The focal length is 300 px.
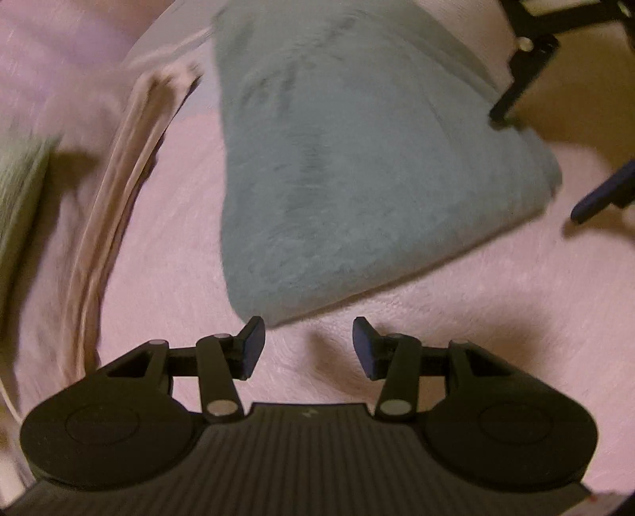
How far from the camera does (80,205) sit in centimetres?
31.2

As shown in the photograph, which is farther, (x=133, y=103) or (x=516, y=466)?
(x=133, y=103)

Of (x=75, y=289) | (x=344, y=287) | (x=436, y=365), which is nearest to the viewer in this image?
(x=436, y=365)

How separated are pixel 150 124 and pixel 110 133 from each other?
6.6cm

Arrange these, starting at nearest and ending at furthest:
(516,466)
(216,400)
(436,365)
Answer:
(516,466), (216,400), (436,365)

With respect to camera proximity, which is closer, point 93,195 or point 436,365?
point 436,365

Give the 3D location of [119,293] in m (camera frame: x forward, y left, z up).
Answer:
(0.313, 0.247, -0.039)

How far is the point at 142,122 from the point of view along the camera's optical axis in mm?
348

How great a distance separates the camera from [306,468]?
4.6 centimetres

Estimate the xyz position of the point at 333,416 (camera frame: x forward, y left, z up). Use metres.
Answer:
(0.062, -0.004, -0.036)

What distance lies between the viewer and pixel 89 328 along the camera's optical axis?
1.027 ft

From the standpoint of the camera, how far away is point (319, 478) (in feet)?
0.144

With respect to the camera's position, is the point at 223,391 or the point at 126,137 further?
the point at 126,137

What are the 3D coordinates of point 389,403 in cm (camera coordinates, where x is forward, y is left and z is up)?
(6.5, -1.8, -3.4)

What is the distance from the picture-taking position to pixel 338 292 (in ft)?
0.584

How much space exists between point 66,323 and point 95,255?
10.5 cm

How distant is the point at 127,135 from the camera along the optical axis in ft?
1.108

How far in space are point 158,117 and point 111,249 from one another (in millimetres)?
207

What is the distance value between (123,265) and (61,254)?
0.354 feet

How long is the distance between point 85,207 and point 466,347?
0.448 m

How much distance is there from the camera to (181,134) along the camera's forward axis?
13.58 inches

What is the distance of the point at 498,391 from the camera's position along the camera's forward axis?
0.061m

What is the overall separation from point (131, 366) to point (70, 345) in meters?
0.360
